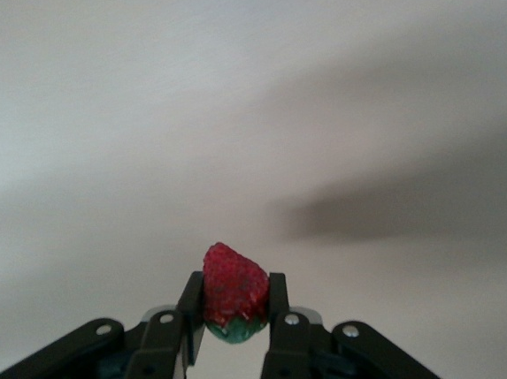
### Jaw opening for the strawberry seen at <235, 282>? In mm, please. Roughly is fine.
25 mm

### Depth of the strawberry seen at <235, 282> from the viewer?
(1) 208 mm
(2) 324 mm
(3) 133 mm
(3)

